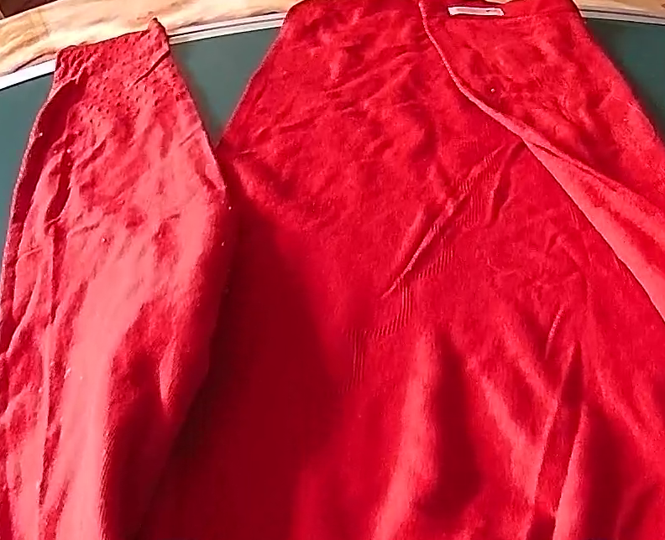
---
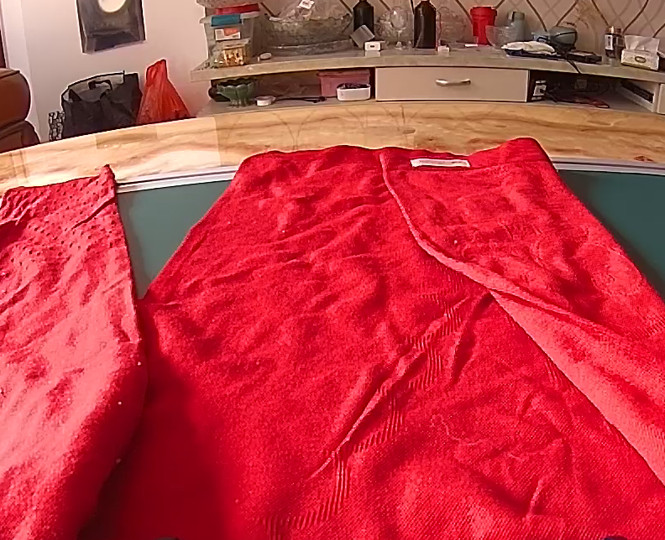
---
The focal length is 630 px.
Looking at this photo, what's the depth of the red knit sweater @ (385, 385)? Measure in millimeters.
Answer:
209
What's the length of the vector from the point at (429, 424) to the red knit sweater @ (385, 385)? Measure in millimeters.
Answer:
25
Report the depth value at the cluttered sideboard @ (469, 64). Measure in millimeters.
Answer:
1810
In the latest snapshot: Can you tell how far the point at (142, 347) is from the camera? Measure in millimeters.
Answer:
229
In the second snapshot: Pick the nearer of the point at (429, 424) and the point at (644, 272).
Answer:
point at (429, 424)
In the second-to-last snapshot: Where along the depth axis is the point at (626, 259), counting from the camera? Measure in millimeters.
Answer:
226
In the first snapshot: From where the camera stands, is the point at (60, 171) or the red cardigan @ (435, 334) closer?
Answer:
red cardigan @ (435, 334)
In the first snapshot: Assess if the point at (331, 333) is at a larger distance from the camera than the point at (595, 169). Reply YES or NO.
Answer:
NO
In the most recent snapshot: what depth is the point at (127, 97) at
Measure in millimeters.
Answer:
1972
